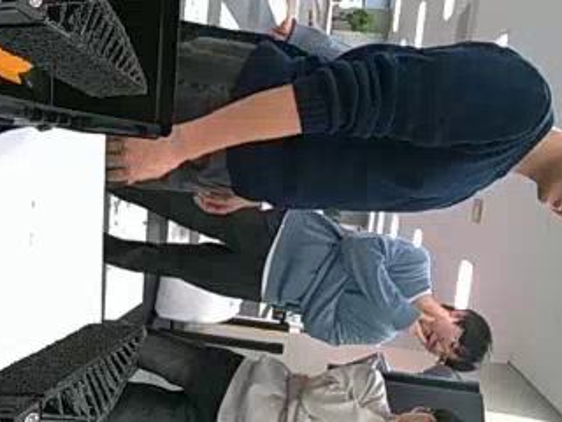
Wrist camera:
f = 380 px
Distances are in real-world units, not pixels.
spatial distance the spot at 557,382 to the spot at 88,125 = 10 ft.
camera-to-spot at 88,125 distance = 1 ft.
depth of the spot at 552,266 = 9 ft.
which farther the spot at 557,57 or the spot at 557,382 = The spot at 557,57.
